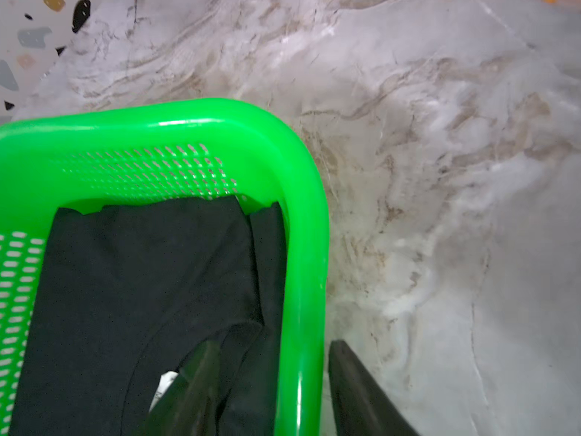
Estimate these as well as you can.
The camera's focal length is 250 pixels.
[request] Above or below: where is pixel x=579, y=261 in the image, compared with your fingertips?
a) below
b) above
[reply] b
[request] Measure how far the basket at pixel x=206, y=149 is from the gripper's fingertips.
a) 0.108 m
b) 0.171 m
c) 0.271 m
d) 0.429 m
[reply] a
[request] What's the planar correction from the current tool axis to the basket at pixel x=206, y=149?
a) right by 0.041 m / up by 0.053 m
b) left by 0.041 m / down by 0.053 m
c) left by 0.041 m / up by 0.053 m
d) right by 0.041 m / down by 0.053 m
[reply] c
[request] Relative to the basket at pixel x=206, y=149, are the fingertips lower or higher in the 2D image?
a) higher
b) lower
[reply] b
